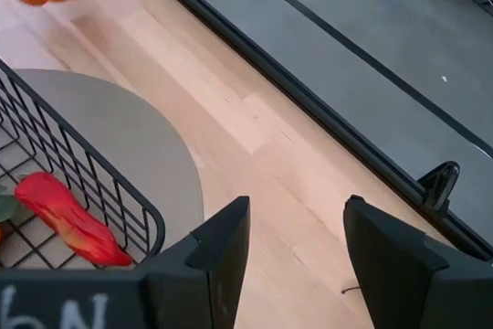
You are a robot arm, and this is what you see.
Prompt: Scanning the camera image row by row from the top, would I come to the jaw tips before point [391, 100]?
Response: no

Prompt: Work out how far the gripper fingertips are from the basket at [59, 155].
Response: 242 millimeters

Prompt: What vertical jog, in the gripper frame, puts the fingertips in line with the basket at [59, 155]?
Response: 27 millimeters down

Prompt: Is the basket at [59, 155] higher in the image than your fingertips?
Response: yes

